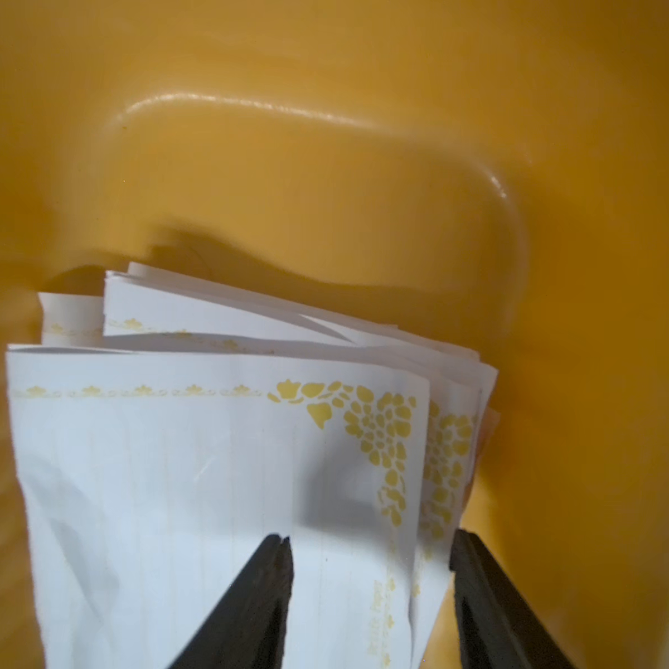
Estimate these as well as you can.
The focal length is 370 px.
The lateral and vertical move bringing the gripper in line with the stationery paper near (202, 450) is 1.8 inches to the left and 0.8 inches up.
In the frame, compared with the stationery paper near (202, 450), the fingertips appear lower.
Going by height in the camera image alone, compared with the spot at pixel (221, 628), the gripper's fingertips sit higher.
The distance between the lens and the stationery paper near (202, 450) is 3.8 inches.
